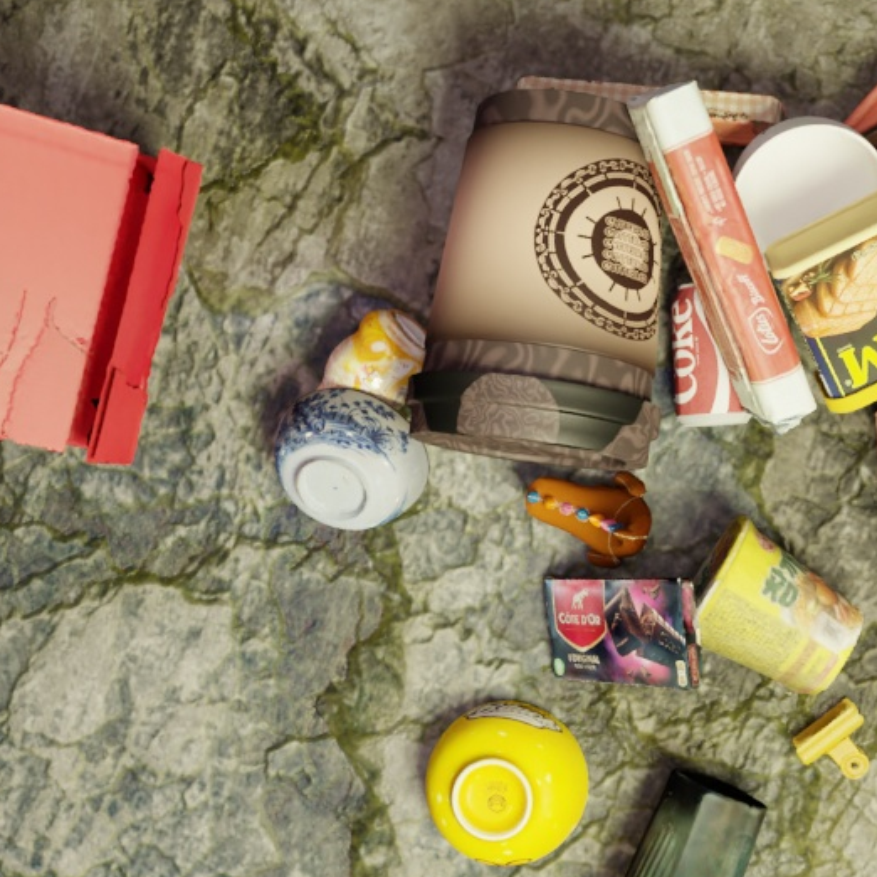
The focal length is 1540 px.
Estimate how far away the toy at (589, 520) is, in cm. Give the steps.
Edge pixels: (527, 511), (650, 511)
Real size ≈ 8.5 cm
Size in the image = 650 − 527 = 123 px
Depth = focal length × real size ÷ size in the image = 1540 × 8.5 ÷ 123 = 106.4 cm
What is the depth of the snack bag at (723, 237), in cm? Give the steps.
Edge pixels: (660, 89), (787, 430)
Real size ≈ 23.2 cm
Size in the image = √((787 − 660)² + (430 − 89)²) = 364 px
Depth = focal length × real size ÷ size in the image = 1540 × 23.2 ÷ 364 = 98.2 cm
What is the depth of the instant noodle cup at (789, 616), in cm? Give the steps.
Edge pixels: (706, 565), (840, 673)
Real size ≈ 11.7 cm
Size in the image = √((840 − 706)² + (673 − 565)²) = 172 px
Depth = focal length × real size ÷ size in the image = 1540 × 11.7 ÷ 172 = 104.8 cm
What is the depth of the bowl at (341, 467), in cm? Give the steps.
Edge pixels: (274, 461), (428, 462)
Real size ≈ 10.8 cm
Size in the image = √((428 − 274)² + (462 − 461)²) = 154 px
Depth = focal length × real size ÷ size in the image = 1540 × 10.8 ÷ 154 = 108.0 cm
